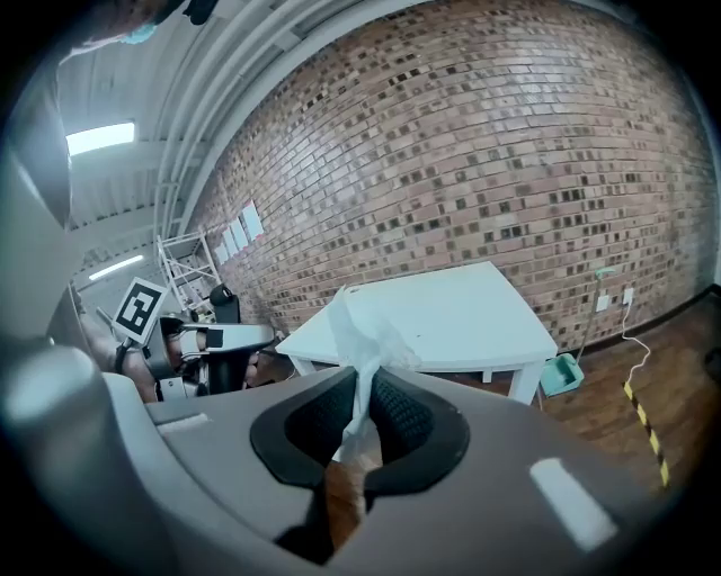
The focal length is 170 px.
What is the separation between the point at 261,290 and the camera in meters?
1.525

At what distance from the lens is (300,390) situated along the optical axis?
7.1 cm

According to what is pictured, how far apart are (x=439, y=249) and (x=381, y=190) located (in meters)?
0.410

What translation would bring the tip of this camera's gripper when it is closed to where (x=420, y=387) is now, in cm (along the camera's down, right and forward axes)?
(-0.2, 3.6, -3.3)

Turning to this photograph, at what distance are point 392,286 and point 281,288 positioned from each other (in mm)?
1018

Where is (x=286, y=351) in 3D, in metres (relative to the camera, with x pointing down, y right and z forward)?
(0.240, -0.270, 0.551)

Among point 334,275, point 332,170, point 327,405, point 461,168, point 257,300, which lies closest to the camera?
point 327,405

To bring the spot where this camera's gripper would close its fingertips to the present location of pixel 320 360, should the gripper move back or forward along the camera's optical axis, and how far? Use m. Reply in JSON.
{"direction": "forward", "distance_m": 0.365}

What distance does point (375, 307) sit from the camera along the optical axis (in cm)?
65.2

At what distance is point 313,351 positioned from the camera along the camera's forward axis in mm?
480

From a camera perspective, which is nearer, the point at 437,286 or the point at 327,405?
the point at 327,405

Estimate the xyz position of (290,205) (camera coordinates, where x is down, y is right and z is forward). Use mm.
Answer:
(-536, -489, 1034)

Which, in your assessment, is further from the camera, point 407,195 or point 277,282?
point 277,282

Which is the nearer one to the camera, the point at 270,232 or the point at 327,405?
the point at 327,405

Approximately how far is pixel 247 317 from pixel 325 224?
68.56 inches

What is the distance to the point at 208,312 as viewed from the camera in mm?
1874

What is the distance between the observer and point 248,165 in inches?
41.70

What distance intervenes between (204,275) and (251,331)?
2.632 meters

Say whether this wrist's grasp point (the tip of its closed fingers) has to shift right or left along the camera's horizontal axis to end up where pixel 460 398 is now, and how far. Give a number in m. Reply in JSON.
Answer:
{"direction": "right", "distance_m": 0.050}

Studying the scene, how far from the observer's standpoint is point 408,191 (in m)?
0.735

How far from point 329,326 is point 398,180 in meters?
0.731

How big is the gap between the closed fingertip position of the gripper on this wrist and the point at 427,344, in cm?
31.4

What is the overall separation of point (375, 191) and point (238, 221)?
4.414 feet

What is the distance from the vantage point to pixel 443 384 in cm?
7.6

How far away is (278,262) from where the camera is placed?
127.2cm

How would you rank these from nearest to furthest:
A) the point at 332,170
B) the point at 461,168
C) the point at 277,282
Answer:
the point at 461,168
the point at 332,170
the point at 277,282

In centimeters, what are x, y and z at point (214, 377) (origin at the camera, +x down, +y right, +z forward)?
(10.4, -16.6, 14.0)
